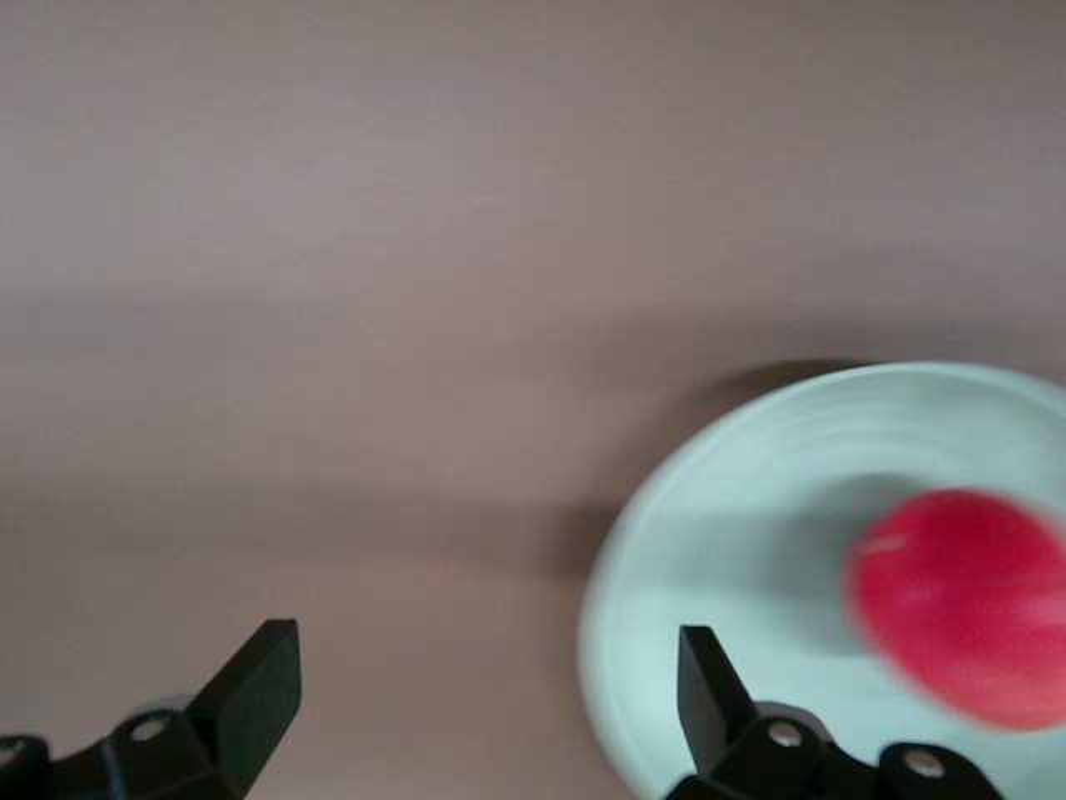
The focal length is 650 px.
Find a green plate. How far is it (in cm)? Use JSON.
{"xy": [733, 519], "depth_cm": 26.6}
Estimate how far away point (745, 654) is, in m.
0.279
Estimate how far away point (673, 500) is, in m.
0.260
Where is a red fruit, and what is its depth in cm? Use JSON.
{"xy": [958, 605], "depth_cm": 20.6}
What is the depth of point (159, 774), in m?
0.096
